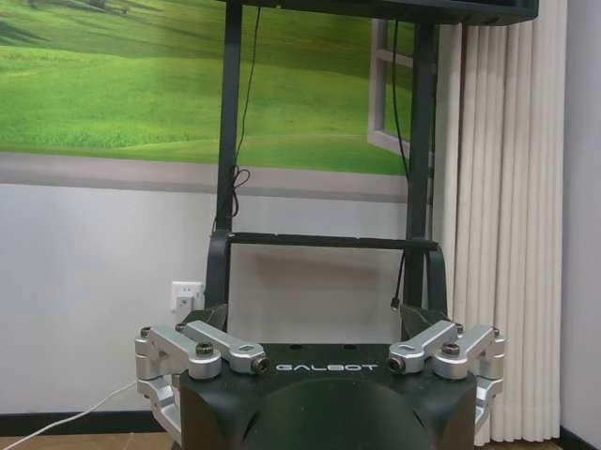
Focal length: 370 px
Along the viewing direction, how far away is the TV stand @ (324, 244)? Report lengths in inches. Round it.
32 in
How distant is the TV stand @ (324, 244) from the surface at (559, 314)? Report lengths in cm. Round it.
77 cm
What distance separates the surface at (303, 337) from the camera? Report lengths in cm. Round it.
111 cm
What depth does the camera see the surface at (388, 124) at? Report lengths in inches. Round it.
45 in
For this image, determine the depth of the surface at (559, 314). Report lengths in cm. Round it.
105 cm
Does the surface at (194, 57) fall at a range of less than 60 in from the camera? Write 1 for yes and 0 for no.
1
